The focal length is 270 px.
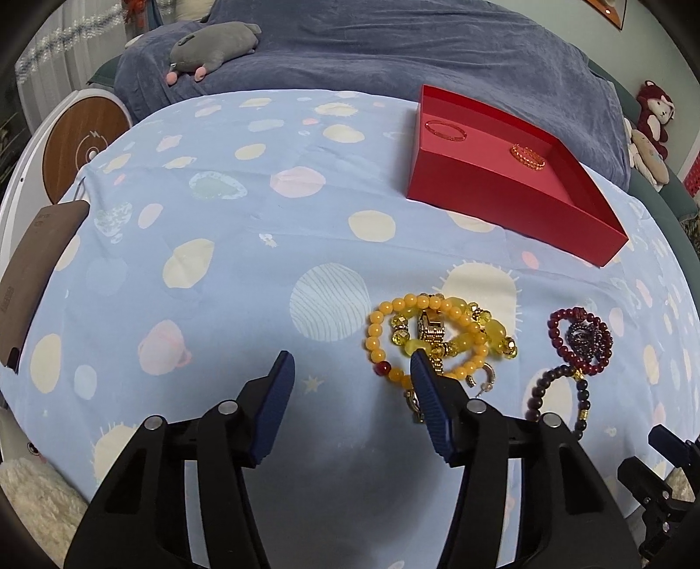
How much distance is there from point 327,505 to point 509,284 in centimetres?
17.3

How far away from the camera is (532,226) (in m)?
0.20

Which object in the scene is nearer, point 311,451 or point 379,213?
point 311,451

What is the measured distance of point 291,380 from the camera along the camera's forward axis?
0.357ft

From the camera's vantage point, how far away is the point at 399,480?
0.10m

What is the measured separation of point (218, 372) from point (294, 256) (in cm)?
8.6

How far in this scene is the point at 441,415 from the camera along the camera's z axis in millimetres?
75

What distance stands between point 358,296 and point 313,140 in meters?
0.20

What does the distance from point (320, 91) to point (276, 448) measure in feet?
1.61

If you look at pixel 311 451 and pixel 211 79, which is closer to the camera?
pixel 311 451

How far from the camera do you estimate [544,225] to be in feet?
0.63

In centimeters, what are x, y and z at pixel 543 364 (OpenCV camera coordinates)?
(13.0, 5.4, 14.1)

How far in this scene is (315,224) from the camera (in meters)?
0.19

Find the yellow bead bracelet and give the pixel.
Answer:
(442, 339)

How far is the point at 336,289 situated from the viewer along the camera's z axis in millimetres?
160

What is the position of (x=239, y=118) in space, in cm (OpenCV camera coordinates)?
(-15.3, -22.9, 29.9)

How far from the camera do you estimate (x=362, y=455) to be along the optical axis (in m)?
0.11

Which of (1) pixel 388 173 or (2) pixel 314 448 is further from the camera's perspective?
(1) pixel 388 173
